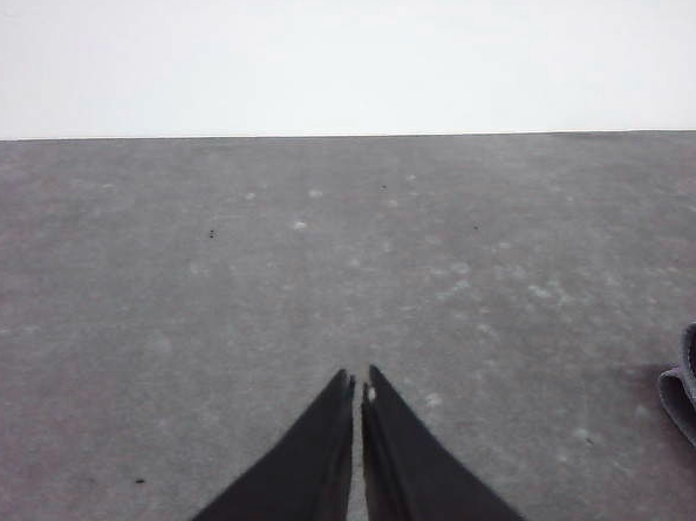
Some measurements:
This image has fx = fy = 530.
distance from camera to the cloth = 27.1 cm
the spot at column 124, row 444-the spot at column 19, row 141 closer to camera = the spot at column 124, row 444
